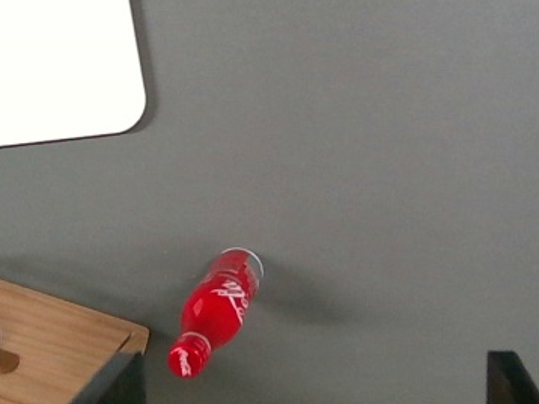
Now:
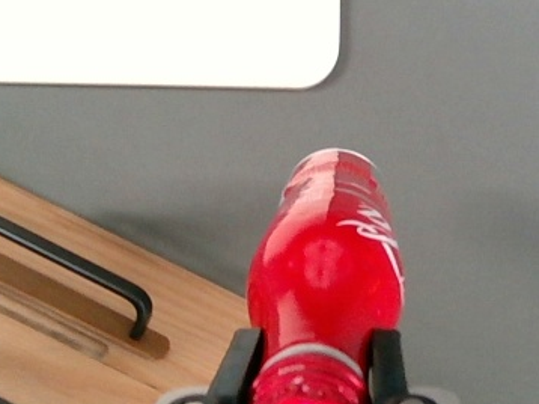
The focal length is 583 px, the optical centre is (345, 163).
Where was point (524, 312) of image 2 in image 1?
[348, 294]
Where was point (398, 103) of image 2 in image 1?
[206, 131]
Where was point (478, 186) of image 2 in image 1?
[286, 191]
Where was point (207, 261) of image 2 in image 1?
[71, 288]
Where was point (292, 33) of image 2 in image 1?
[107, 85]
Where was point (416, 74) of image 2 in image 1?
[216, 105]
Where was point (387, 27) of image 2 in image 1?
[185, 69]
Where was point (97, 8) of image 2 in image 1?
out of view
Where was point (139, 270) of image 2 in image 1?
[5, 303]
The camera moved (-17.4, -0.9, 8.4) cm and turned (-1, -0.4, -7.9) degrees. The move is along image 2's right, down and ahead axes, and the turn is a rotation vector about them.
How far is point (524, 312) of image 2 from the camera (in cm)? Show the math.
In image 1: (348, 294)
Lens distortion: small
Corrected for the turn = (348, 294) rotated by (1, 0.4, 7.9) degrees = (335, 283)
Parallax in x = 335 − 524 = -189 px
Pixels from centre = 335 − 345 = -10 px
Depth = (focal length × move right − pixels from centre × move ahead) ÷ parallax = (583 × (-17.4) − (-10) × 8.4) ÷ (-189) = (-10144.2 − (-84)) ÷ (-189) = -10060.2 ÷ (-189) = 53.2 cm
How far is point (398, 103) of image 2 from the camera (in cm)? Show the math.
In image 1: (206, 131)
Lens distortion: small
Corrected for the turn = (206, 131) rotated by (1, 0.4, 7.9) degrees = (217, 102)
Parallax in x = 217 − 398 = -181 px
Pixels from centre = 217 − 345 = -128 px
Depth = (focal length × move right − pixels from centre × move ahead) ÷ parallax = (583 × (-17.4) − (-128) × 8.4) ÷ (-181) = (-10144.2 − (-1075.2)) ÷ (-181) = -9069 ÷ (-181) = 50.1 cm
